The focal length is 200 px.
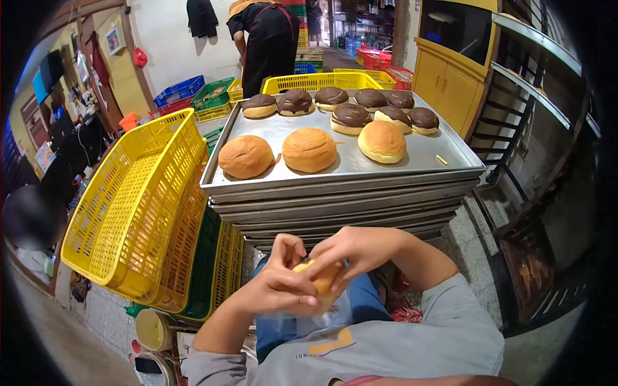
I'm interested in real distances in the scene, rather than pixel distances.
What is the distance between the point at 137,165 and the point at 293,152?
0.722 meters

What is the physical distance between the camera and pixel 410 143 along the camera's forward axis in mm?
467

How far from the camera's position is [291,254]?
25.6 cm

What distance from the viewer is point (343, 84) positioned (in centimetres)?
106.4

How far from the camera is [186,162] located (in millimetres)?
526

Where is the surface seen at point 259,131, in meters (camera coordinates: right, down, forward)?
(-0.123, -0.159, 0.526)

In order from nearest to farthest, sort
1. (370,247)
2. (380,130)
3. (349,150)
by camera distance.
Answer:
(370,247) < (380,130) < (349,150)

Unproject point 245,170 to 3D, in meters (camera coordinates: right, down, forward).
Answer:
(-0.115, -0.035, 0.379)

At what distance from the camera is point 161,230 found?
0.388 meters

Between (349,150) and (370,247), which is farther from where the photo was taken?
(349,150)

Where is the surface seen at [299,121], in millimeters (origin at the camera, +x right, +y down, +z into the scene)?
(-12, -192, 552)

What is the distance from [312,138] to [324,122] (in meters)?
0.190

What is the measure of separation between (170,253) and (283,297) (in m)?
0.370

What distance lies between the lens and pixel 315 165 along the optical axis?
381 mm

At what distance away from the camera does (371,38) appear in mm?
3551

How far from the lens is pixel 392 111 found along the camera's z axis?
48.5 centimetres

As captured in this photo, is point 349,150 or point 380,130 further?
point 349,150

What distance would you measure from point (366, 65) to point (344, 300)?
10.366 ft

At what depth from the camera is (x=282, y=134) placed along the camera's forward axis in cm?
50.9

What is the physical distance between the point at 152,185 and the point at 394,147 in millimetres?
551

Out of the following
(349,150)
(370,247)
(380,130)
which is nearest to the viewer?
(370,247)

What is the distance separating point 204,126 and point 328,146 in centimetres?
207.7
